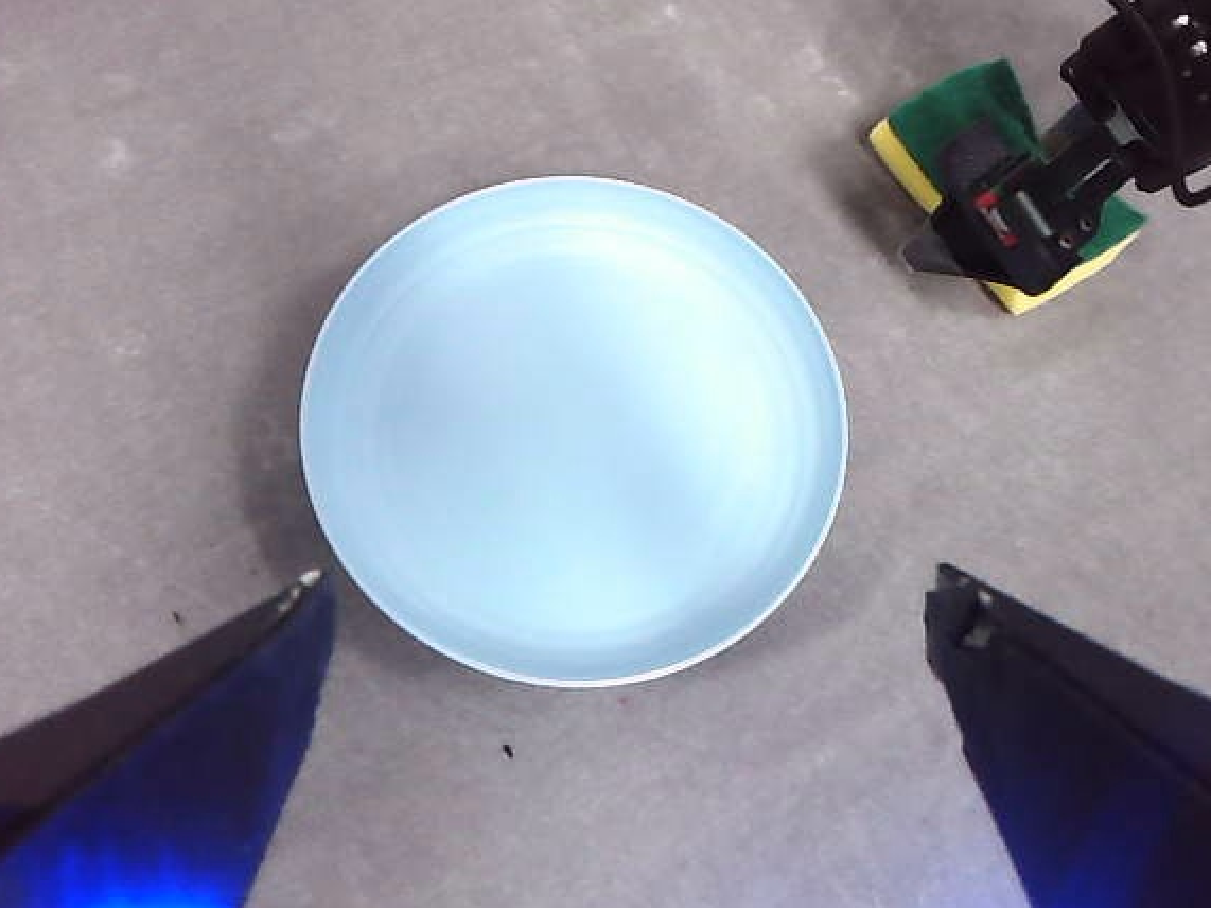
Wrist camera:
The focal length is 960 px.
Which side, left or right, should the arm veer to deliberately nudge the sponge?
right
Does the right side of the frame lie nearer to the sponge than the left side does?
yes
